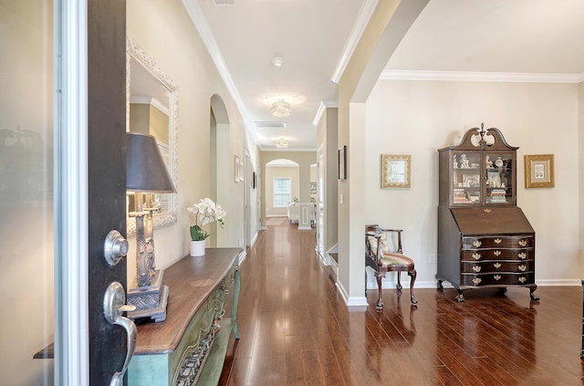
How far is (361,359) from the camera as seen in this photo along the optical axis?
2160 millimetres

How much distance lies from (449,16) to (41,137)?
10.3 feet

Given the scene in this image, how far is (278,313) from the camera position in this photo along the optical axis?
116 inches

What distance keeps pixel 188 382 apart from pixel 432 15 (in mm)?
3299

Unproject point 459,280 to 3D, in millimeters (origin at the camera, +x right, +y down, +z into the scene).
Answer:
(2008, 1051, 3277)

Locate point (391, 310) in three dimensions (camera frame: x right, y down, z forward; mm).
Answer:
(1107, 1317, 3057)

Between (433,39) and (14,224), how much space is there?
355 cm

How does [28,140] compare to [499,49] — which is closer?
[28,140]

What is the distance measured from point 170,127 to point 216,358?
161 cm

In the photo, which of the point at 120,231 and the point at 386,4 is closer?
the point at 120,231

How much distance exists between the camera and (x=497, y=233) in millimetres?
3281

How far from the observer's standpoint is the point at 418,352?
2254mm

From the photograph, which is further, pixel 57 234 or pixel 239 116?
pixel 239 116

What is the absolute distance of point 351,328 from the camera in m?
2.63

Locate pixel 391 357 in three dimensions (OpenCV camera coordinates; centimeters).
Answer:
(80, 132, 219)

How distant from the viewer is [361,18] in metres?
2.46

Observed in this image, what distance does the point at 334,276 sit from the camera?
417 centimetres

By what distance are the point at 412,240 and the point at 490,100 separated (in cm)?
222

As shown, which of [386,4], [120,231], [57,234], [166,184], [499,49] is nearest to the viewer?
[57,234]

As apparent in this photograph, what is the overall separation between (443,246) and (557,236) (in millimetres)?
1728

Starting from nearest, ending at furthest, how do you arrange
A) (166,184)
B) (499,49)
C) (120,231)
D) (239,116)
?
(120,231) < (166,184) < (499,49) < (239,116)

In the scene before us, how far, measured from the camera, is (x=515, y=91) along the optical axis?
3820 mm

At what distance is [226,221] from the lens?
3938 millimetres
